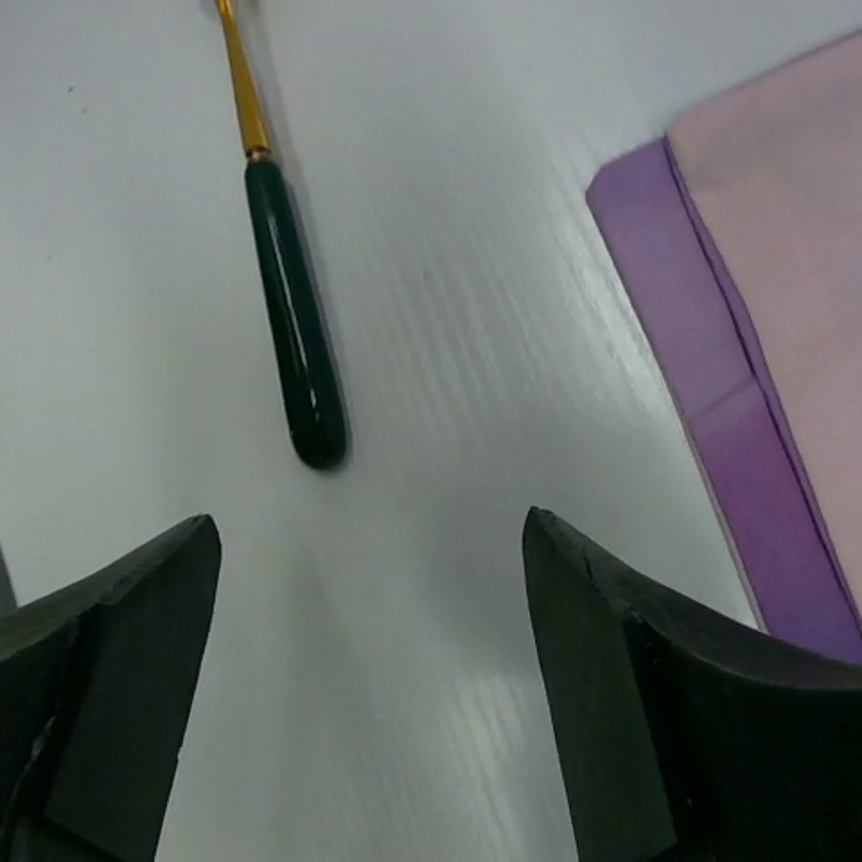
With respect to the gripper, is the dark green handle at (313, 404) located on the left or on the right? left
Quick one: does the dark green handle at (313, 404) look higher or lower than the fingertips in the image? higher
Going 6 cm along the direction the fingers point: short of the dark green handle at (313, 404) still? no
